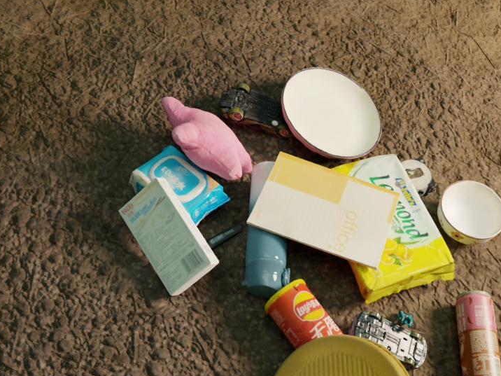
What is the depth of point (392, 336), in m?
0.932
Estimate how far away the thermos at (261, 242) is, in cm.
99.8
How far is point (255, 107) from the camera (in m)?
1.107
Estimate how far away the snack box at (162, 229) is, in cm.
94.4
